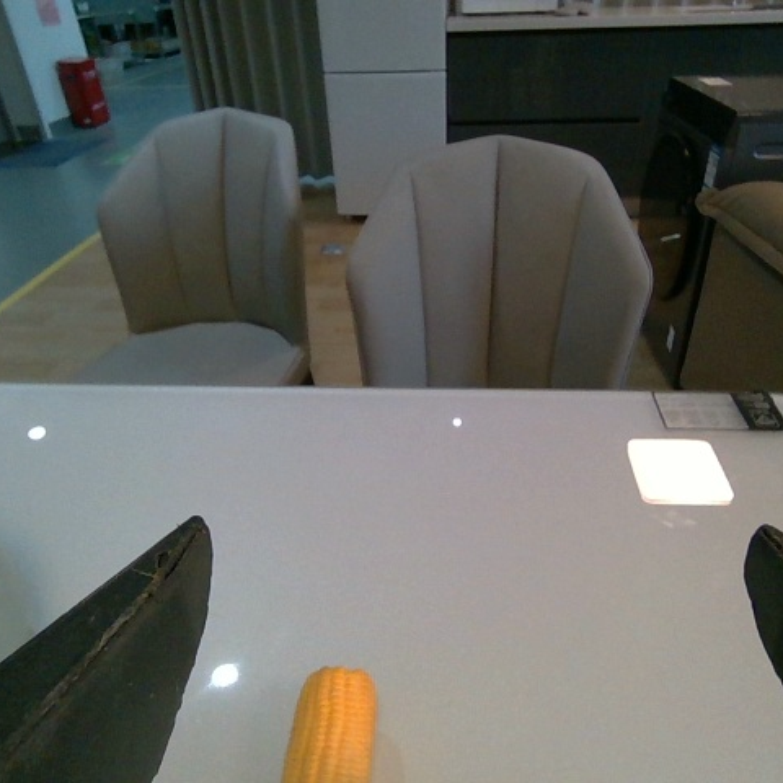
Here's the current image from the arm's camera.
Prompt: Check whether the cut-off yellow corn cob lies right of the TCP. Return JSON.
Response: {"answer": false}

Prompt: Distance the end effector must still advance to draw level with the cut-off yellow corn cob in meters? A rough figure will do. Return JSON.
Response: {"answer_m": 0.15}

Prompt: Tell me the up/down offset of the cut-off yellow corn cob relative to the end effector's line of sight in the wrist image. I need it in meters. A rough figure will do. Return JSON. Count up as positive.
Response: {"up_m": -0.27}

